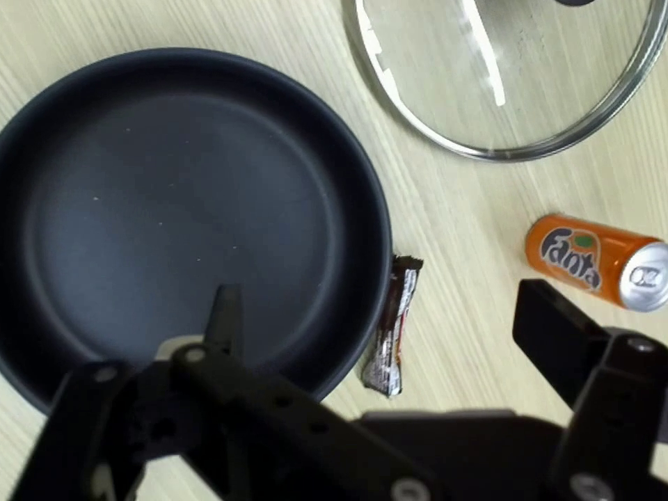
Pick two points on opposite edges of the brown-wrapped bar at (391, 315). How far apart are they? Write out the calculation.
Physical size ~ 11.8 cm
Opposite edges: (379, 391), (402, 256)
Size in the image = sqrt((402 - 379)**2 + (391 - 256)**2) = 137 px
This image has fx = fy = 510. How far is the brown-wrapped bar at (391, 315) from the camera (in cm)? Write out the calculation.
Depth = focal length * physical size / size in the image = 510 * 11.8 / 137 = 43.9 cm
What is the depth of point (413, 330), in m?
0.453
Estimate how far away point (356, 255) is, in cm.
39.4
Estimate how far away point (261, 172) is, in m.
0.387
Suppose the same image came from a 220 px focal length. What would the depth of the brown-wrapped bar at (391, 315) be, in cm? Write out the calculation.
Depth = focal length * physical size / size in the image = 220 * 11.8 / 137 = 18.9 cm
